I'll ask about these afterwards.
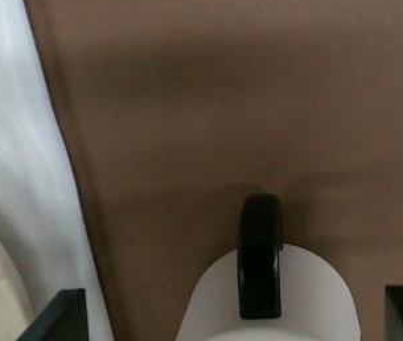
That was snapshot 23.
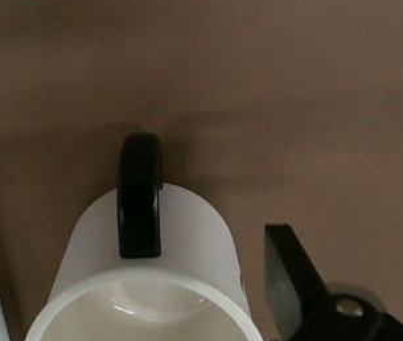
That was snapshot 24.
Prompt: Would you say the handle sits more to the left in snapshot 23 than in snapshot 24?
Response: no

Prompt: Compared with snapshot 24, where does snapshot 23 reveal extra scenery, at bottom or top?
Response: top

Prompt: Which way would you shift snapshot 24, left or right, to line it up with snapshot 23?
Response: right

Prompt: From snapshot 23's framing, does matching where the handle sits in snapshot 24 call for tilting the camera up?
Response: no

